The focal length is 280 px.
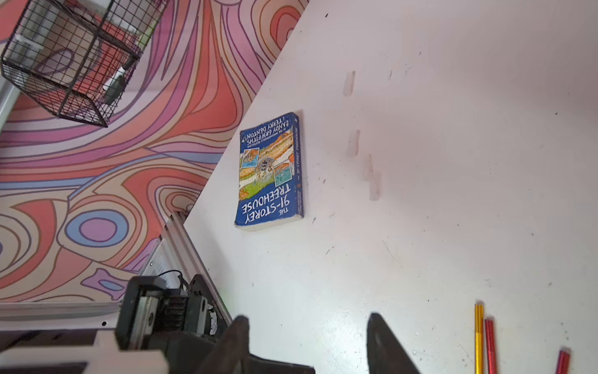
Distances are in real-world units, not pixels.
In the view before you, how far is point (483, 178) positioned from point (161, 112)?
2.077 feet

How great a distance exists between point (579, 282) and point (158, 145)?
2.434 feet

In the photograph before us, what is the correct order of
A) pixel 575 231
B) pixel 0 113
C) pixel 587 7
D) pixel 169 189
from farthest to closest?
pixel 169 189, pixel 0 113, pixel 587 7, pixel 575 231

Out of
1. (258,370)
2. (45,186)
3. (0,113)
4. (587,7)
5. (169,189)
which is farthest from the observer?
(169,189)

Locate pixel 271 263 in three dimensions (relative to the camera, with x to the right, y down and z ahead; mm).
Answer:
(-48, 126, 506)

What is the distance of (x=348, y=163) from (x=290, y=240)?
163mm

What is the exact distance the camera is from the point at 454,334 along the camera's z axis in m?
0.316

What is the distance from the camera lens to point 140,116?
60.7cm

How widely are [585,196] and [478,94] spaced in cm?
16.1

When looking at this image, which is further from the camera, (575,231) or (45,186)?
(45,186)

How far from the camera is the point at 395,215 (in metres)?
0.391

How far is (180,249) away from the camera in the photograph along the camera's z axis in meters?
0.690

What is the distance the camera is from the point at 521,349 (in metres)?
0.279

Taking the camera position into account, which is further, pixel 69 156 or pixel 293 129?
pixel 69 156

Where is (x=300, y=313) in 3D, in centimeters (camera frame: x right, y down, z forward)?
(0.4, 18.4, 44.4)

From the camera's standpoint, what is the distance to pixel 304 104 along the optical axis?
56.1 cm

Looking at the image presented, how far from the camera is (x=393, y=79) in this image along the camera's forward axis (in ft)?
1.469

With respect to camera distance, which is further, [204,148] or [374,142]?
[204,148]

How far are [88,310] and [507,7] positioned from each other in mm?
1030

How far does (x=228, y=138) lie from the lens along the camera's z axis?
2.476ft

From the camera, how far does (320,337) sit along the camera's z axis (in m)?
0.414

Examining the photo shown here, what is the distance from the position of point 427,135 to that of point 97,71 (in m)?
0.576

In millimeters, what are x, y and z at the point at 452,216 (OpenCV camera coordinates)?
(196, 34, 345)
